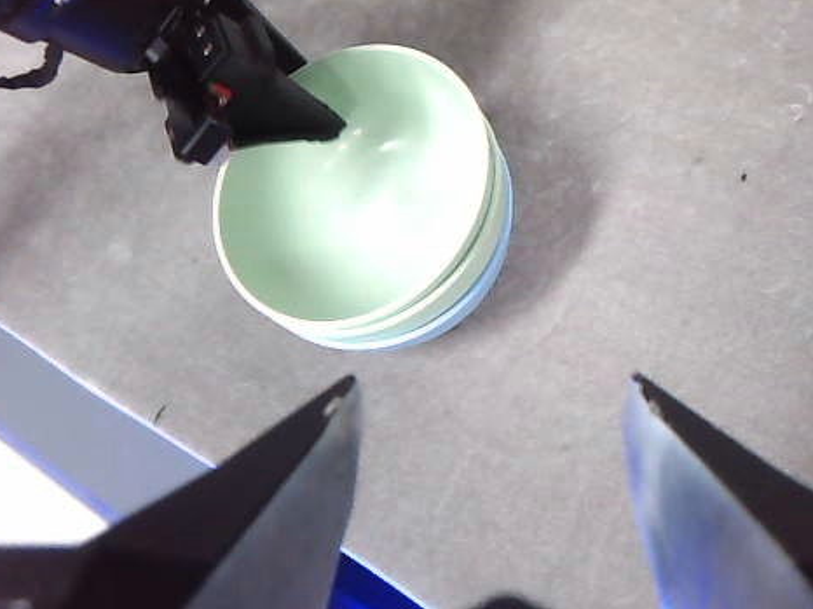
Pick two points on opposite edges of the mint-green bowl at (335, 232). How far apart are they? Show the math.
True size ≈ 13.6 cm
Edge pixels: (264, 312), (452, 72)
Size in the image = √((452 − 264)² + (312 − 72)²) = 305 px
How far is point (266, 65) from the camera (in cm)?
33.5
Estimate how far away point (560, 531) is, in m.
0.357
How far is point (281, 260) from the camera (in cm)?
38.1
